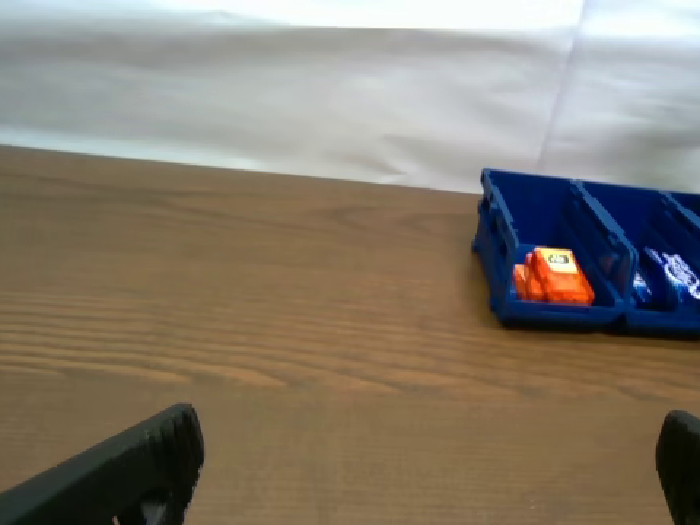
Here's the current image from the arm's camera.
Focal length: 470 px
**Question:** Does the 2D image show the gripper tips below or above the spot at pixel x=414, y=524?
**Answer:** above

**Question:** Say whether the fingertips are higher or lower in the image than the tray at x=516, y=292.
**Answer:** lower

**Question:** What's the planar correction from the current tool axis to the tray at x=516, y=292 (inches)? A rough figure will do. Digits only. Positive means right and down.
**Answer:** [3, 5]

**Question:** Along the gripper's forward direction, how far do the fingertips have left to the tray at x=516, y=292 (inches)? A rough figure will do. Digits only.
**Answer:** 11

